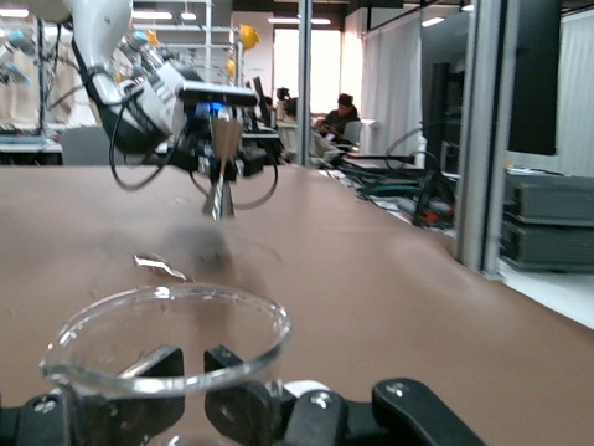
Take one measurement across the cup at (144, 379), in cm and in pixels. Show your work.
Actual size: about 5.0 cm
Edge pixels: (50, 379), (279, 379)
Apparent size = 279 - 50 = 229 px
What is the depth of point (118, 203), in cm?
107.4
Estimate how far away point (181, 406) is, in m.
0.09
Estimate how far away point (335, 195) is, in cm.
117.4
